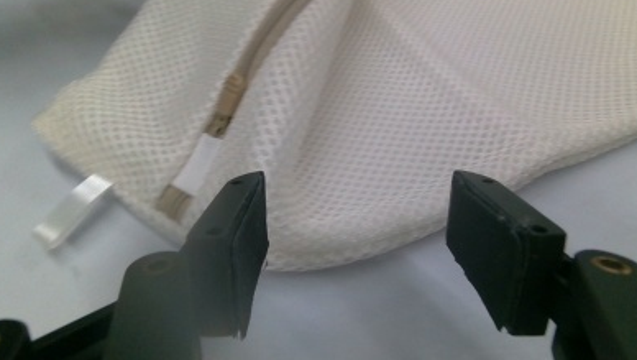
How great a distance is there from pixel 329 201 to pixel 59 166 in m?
0.140

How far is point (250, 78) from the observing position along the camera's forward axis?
14.6 centimetres

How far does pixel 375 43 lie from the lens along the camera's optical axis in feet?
0.663

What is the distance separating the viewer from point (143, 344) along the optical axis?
0.049m

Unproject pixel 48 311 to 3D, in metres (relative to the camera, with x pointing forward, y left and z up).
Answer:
(0.137, 0.102, -0.050)

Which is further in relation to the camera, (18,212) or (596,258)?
(18,212)

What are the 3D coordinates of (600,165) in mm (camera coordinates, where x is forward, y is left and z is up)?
(162, -131, 7)

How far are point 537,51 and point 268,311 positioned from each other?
0.667ft

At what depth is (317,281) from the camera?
13.2 cm

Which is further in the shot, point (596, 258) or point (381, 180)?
point (381, 180)

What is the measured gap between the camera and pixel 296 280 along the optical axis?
0.437 feet

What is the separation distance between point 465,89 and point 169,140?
14.1cm

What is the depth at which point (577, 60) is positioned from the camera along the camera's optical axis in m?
0.198

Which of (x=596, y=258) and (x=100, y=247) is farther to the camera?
(x=100, y=247)

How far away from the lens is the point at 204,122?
0.143m

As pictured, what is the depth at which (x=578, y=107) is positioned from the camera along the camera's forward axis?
17.7 cm

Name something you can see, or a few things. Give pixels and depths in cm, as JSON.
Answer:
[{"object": "small white tag", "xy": [71, 209], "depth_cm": 15.8}]
